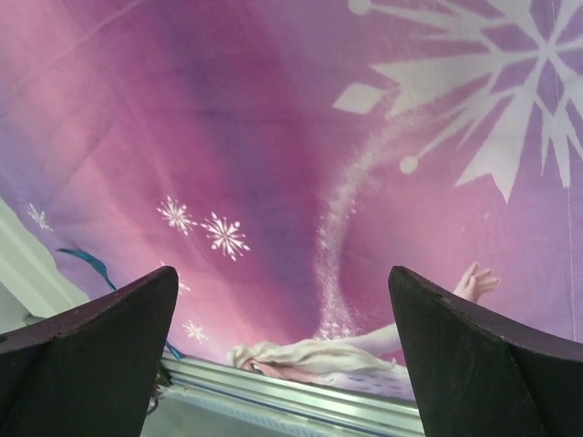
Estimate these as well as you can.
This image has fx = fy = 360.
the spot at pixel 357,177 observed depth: 21 cm
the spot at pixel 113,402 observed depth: 9 cm
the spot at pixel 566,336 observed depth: 21 cm
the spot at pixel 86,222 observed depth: 37 cm
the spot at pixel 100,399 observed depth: 9 cm
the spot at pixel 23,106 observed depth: 30 cm
